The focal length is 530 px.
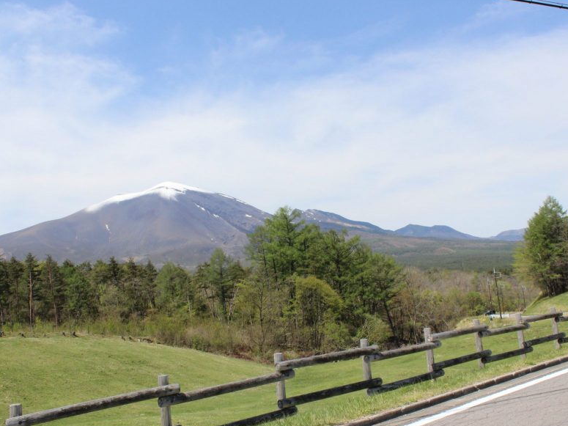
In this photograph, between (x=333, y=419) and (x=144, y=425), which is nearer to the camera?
(x=333, y=419)

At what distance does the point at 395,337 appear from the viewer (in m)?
74.9

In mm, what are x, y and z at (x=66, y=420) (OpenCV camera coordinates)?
(-9864, 9423, 24054)

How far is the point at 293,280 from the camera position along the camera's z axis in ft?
198

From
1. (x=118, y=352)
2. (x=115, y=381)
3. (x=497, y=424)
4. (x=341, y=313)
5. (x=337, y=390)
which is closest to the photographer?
(x=497, y=424)

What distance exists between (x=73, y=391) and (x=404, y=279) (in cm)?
5607

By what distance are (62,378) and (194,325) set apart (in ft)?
93.1

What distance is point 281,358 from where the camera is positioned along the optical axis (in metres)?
9.12

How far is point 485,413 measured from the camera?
7.88 m

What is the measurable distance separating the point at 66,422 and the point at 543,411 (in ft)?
70.4

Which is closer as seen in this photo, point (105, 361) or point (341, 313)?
point (105, 361)

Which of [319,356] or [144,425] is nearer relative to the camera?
[319,356]

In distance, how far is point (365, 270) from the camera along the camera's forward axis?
69.6 metres

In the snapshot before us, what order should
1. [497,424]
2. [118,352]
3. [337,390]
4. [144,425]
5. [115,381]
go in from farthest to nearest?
[118,352]
[115,381]
[144,425]
[337,390]
[497,424]

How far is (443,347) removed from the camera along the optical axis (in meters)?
45.4

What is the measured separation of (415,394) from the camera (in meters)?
9.68

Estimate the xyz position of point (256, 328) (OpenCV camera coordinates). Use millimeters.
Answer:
(-2949, 12665, 57927)

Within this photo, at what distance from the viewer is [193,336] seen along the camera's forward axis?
185ft

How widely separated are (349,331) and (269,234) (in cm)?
1569

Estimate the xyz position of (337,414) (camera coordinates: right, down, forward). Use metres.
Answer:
(0.85, 3.19, 8.41)

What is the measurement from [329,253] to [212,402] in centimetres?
4117

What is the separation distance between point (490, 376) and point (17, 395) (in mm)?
25911

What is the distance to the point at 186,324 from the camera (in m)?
60.8
